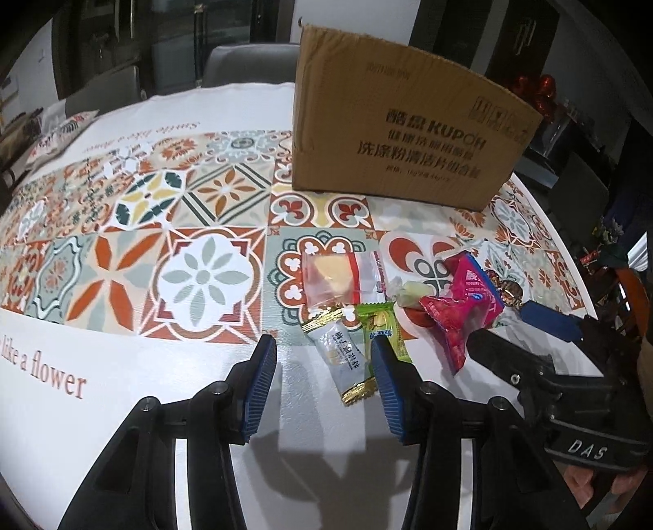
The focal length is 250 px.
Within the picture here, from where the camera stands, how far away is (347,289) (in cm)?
16.5

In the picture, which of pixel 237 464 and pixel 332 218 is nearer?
pixel 237 464

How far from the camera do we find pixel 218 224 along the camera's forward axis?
193 millimetres

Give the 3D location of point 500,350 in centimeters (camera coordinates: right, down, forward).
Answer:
(8.6, 3.5, 9.6)

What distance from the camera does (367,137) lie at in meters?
0.176

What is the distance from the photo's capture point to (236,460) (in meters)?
0.107

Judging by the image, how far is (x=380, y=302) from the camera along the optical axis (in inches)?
6.76

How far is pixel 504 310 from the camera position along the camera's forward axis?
0.186 m

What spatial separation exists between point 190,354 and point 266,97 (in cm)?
47.0

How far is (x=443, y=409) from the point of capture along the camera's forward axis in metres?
0.066

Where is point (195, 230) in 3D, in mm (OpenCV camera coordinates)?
(-106, -39, 187)

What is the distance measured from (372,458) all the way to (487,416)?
3.33 inches

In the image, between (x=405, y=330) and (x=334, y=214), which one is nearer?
(x=405, y=330)

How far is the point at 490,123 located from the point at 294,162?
0.181 metres

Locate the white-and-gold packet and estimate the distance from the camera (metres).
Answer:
(342,361), 0.141 metres

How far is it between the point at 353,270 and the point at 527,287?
0.206 meters

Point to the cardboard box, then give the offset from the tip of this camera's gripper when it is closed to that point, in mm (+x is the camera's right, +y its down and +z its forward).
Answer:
(412, 131), offset (73, -154, 40)

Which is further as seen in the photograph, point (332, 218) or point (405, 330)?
point (332, 218)

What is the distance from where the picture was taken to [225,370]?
13.5cm
